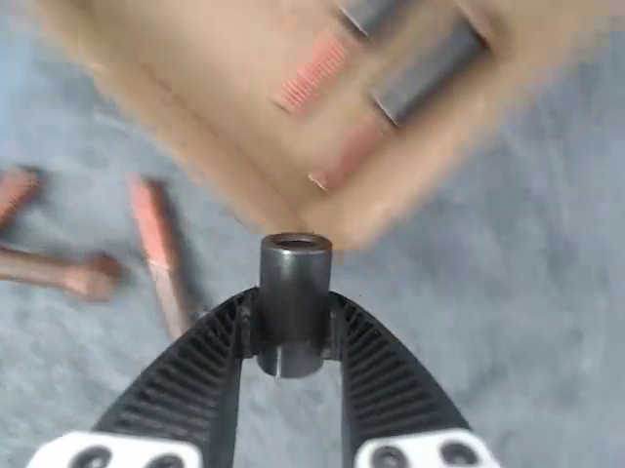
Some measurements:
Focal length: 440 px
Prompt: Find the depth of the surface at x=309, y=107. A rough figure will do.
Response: The camera is 15 cm from the surface at x=309, y=107.

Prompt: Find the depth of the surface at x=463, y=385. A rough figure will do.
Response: The camera is 17 cm from the surface at x=463, y=385.

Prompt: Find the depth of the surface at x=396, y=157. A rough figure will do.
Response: The camera is 14 cm from the surface at x=396, y=157.

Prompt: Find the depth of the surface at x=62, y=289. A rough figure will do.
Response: The camera is 15 cm from the surface at x=62, y=289.

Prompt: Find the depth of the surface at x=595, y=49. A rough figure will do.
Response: The camera is 15 cm from the surface at x=595, y=49.

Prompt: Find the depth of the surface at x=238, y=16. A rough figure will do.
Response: The camera is 14 cm from the surface at x=238, y=16.

